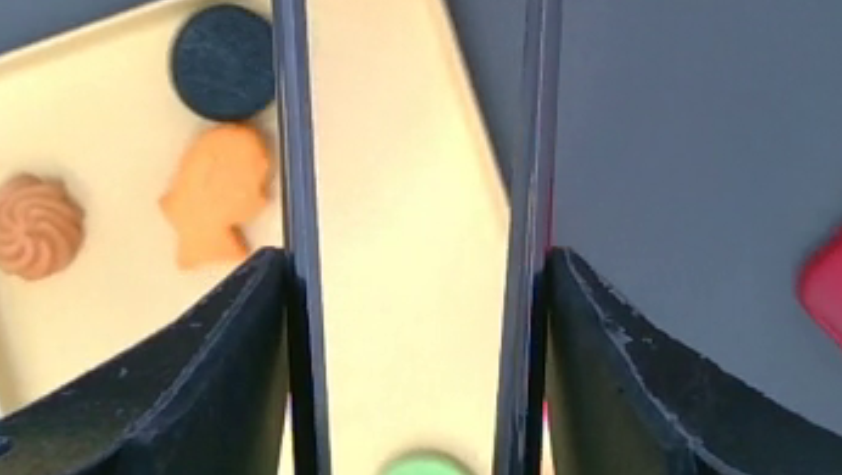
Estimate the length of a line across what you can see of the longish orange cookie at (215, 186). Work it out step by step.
Actual size ~ 5.3 cm
Endpoints: (215, 127), (215, 261)
Apparent size = 261 - 127 = 134 px
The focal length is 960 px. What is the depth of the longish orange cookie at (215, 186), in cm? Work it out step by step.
Depth = focal length * actual size / apparent size = 960 * 5.3 / 134 = 38.0 cm
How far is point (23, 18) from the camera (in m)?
0.393
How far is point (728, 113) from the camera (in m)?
0.368
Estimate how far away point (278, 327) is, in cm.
12.3
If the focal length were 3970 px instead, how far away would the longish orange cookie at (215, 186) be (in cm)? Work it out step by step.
Depth = focal length * actual size / apparent size = 3970 * 5.3 / 134 = 157.0 cm
